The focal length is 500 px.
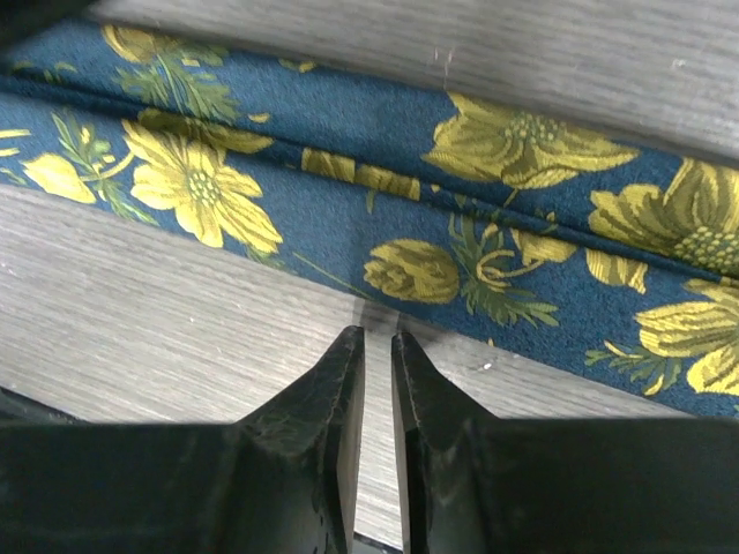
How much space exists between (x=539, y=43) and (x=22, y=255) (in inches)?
7.52

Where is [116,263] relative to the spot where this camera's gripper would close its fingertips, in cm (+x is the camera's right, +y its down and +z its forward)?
(-8.9, -2.4, 2.5)

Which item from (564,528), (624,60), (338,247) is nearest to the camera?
(564,528)

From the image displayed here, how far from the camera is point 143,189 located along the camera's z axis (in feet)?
0.432

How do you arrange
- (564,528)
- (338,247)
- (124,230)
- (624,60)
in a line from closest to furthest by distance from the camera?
(564,528) < (624,60) < (338,247) < (124,230)

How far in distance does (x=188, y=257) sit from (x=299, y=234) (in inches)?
2.19

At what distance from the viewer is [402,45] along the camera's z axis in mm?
106

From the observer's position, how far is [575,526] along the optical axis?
0.030 metres

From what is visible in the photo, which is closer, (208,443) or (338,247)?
(208,443)

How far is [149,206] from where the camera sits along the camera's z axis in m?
0.136

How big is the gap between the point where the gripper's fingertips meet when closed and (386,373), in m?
0.016

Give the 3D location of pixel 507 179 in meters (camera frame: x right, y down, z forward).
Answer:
(0.029, -0.020, 0.104)

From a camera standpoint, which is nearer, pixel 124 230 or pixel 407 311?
pixel 407 311

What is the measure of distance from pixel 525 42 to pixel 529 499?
0.093m

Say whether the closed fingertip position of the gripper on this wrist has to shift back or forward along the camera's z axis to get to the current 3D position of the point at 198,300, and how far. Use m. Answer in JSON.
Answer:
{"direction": "forward", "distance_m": 0.021}

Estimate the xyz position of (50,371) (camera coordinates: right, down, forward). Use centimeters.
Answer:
(-14.4, 4.3, 22.9)

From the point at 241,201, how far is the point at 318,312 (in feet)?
0.151

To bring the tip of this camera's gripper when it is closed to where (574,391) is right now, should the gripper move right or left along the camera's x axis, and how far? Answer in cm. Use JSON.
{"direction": "right", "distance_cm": 5.6}

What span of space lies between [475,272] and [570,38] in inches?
1.97

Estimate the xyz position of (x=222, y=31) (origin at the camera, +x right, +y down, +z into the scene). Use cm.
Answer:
(-3.4, -5.7, 11.7)

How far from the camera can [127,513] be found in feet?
0.102

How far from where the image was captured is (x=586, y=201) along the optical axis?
0.100 meters

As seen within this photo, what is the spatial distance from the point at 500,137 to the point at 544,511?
3.18 inches

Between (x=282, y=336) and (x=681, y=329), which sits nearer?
(x=681, y=329)

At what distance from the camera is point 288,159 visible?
0.118m

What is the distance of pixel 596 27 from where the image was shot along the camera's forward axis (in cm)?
9.3

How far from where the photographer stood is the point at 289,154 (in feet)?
0.384
